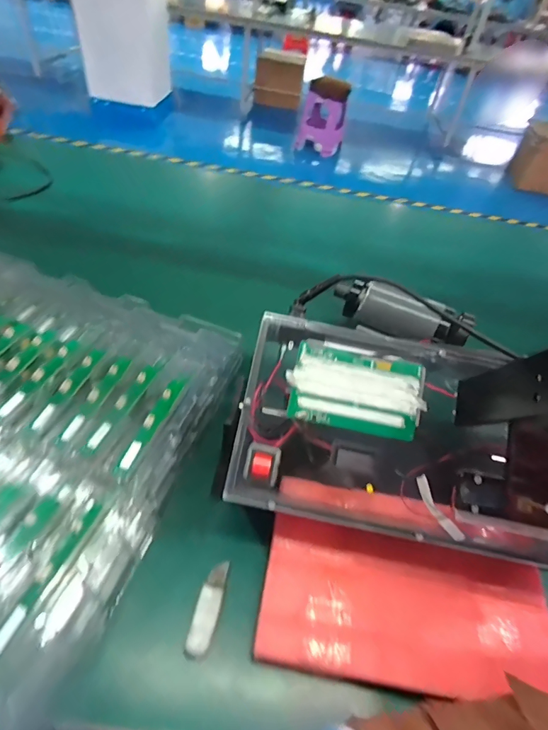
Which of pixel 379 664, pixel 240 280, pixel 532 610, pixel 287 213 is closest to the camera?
pixel 379 664

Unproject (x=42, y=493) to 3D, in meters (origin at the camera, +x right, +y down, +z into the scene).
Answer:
(-0.233, 0.129, 0.405)

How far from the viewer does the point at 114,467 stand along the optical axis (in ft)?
1.40

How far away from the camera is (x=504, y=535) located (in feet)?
1.31

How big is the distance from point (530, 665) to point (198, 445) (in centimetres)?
43.4

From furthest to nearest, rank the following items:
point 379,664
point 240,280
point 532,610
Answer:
1. point 240,280
2. point 532,610
3. point 379,664

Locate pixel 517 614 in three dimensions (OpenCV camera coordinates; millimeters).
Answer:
(261, 267, 431)

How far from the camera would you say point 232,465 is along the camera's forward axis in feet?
1.38

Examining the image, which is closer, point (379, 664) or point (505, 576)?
point (379, 664)

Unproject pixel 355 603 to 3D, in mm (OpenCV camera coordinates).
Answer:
(85, 249, 422)

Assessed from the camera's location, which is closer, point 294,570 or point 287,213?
point 294,570

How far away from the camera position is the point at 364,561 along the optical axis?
45.0cm

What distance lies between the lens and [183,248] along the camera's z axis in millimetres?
1003

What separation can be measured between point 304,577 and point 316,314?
47.9cm

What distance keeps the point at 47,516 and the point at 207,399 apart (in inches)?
8.48

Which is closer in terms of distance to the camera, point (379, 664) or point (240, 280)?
point (379, 664)

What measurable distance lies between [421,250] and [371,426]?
84.9 cm

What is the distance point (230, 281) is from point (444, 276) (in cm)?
56.9

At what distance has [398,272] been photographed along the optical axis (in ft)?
3.73

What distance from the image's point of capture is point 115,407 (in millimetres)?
472

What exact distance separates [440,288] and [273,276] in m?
0.47

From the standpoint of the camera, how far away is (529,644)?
41.2 cm

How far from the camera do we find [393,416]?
1.382ft
